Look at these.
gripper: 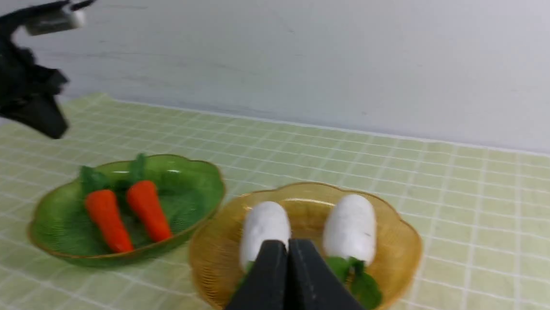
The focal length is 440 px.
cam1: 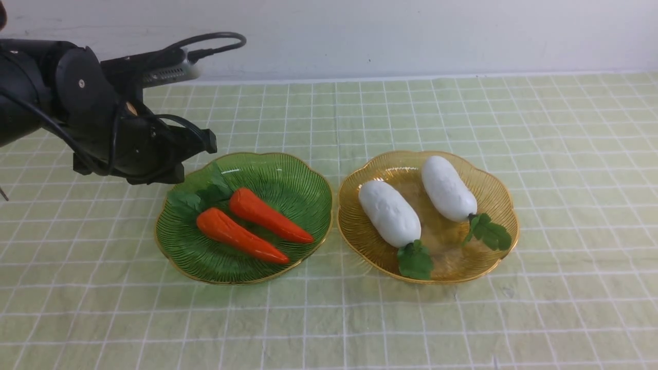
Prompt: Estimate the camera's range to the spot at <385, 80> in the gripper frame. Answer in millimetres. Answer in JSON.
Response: {"answer_mm": 781}

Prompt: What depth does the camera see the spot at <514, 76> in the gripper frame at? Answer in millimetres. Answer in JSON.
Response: {"answer_mm": 687}

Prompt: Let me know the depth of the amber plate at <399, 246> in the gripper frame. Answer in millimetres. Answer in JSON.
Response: {"answer_mm": 487}

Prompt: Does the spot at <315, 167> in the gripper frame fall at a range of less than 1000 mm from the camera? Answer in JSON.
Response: {"answer": true}

